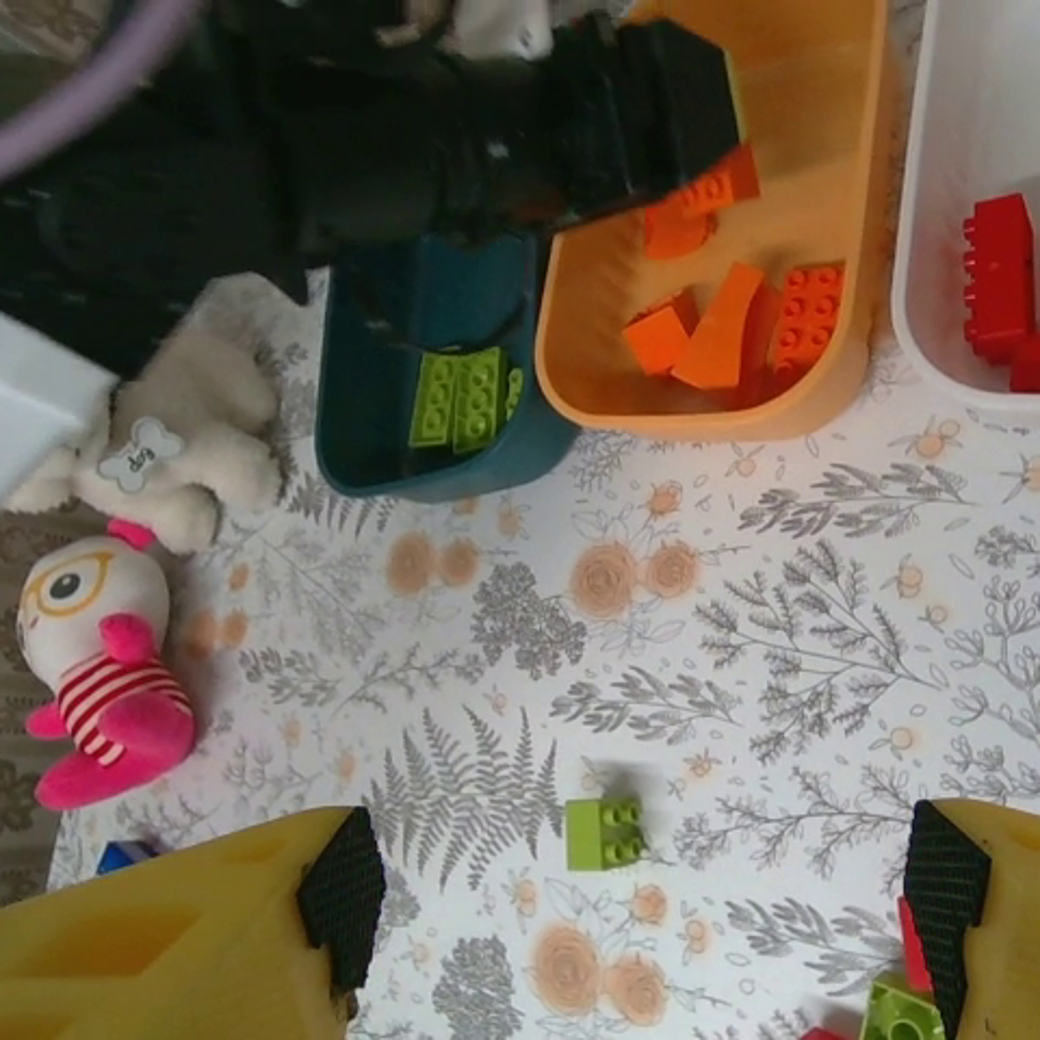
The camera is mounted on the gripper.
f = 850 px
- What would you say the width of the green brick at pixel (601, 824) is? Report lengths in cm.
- Probably around 3.6 cm.
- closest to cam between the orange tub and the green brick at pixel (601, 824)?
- Going with the green brick.
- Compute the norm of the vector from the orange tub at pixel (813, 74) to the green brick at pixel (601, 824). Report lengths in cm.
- Roughly 40.0 cm in a straight line.
